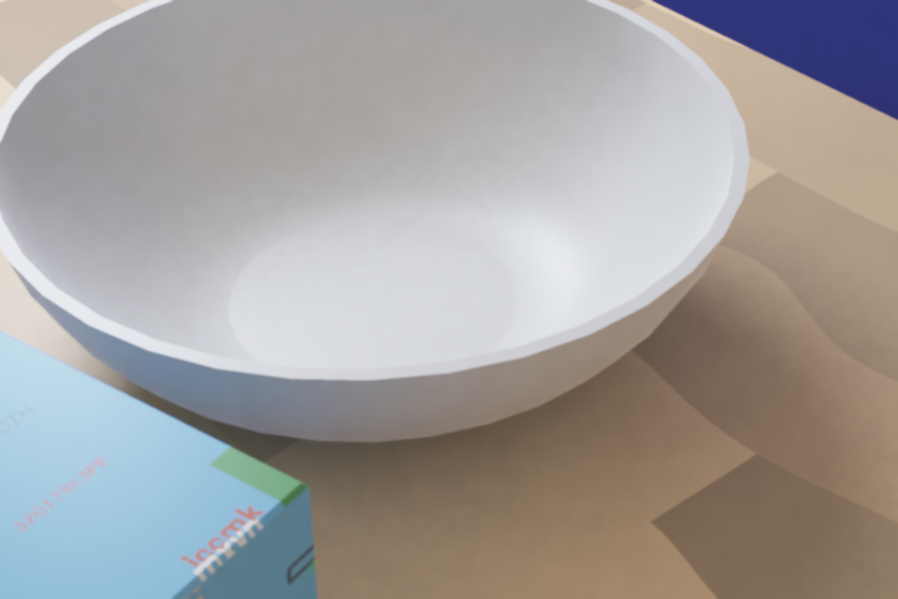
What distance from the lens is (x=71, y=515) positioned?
0.837ft

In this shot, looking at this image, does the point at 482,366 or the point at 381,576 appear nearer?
the point at 482,366

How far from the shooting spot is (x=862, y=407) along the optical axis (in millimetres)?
382

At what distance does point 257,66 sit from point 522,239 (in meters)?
0.07

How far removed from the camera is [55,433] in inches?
10.57

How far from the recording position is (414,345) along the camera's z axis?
393 mm

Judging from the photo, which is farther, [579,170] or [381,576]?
[579,170]

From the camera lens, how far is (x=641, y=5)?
51.6 centimetres

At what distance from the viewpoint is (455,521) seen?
35.8cm

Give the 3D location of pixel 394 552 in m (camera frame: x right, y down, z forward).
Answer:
(-0.010, 0.047, 0.351)

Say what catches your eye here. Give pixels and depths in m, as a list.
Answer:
- bowl [367,203]: 0.434 m

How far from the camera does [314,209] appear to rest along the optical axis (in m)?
0.43

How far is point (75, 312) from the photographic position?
33.6 cm

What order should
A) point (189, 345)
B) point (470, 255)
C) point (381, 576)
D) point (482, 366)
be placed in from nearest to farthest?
point (482, 366)
point (381, 576)
point (189, 345)
point (470, 255)

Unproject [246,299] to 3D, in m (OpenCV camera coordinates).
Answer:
(-0.043, 0.000, 0.406)

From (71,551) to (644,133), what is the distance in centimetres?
20.0

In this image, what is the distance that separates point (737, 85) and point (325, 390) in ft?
0.65

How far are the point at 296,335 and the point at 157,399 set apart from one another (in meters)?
0.03
